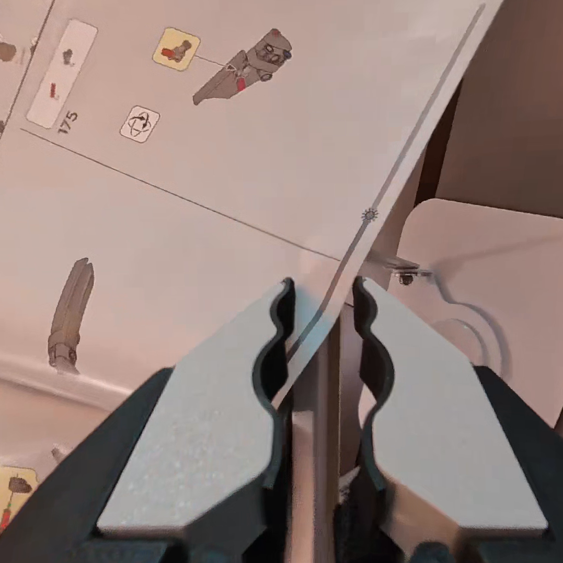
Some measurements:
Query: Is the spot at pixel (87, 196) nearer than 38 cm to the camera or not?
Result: Yes
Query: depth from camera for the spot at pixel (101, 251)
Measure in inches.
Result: Roughly 7.3 in from the viewpoint.
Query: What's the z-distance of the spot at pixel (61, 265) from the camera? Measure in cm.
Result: Estimated at 18.9 cm.
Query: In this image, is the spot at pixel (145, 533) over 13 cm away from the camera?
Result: No
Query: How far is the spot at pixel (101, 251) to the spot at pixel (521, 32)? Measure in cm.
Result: They're about 29.8 cm apart.
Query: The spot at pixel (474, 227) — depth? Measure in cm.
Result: Looks like 29.9 cm.
